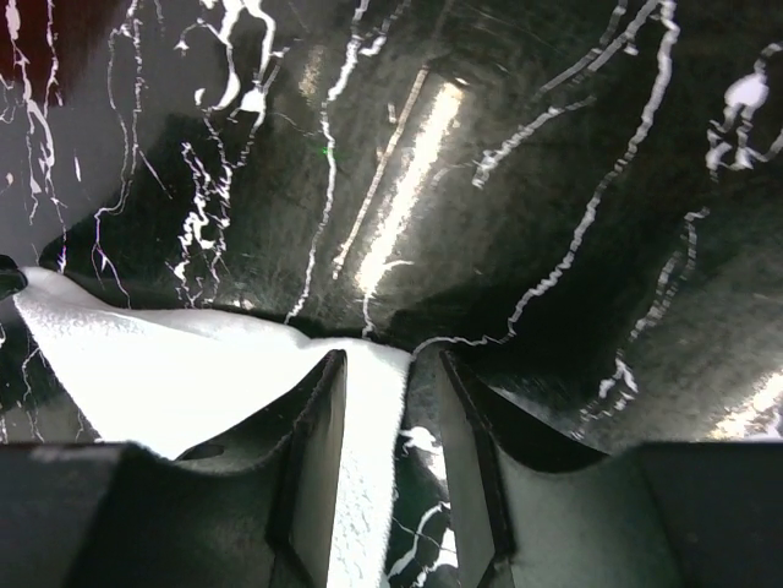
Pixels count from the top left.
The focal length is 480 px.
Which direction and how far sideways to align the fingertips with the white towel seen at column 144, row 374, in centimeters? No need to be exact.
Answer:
Left 11 cm
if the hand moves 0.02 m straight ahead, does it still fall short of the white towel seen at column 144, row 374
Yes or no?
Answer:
Yes
